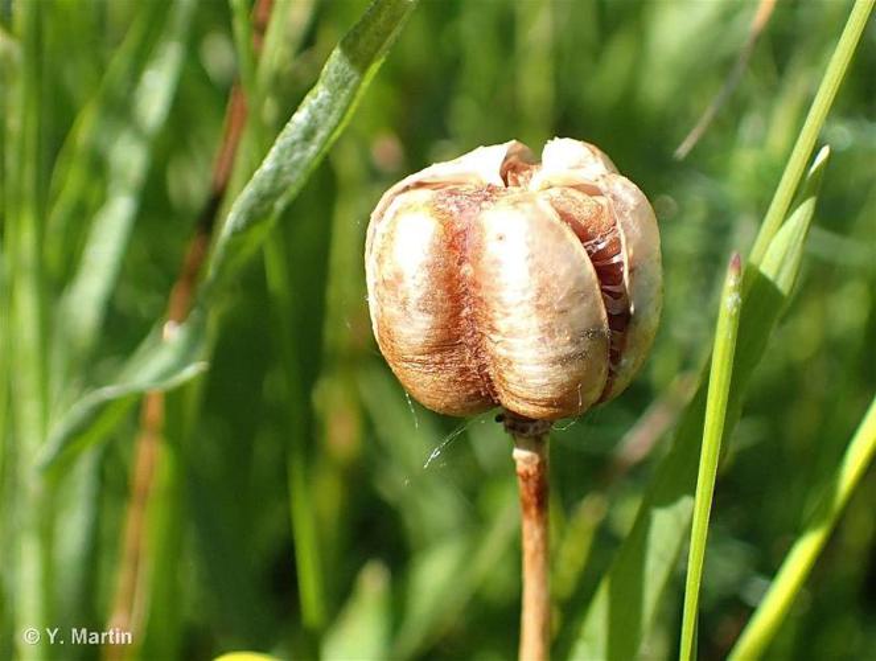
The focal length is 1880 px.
**Report the depth value at the narrow grass leaf @ x=127, y=390. Measure in centimetres. Tell me briefly.**
10.4 centimeters from the camera.

**How about the seed pod @ x=515, y=279, does it exceed 2.6 centimeters across?**
No

**Grasp planning: width of the sunlit grass blade @ x=296, y=434? Measure in centimetres. Tell me briefly.**
0.2 centimeters, roughly.

**So which is further, the sunlit grass blade @ x=296, y=434 or the seed pod @ x=515, y=279? Tell me briefly.**
The sunlit grass blade sits farther back.

